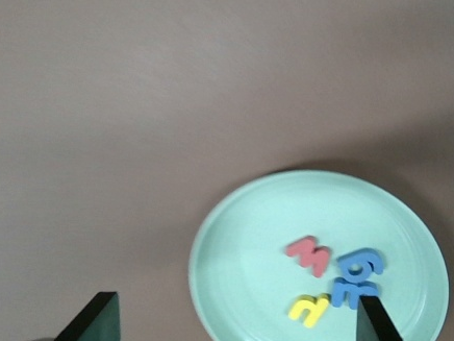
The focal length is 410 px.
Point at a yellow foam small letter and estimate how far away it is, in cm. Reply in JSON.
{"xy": [316, 307], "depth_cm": 33.6}
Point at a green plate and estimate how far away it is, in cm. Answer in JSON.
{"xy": [246, 284], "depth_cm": 34.8}
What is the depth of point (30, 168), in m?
0.36
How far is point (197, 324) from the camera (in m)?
0.38
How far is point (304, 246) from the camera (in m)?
0.32
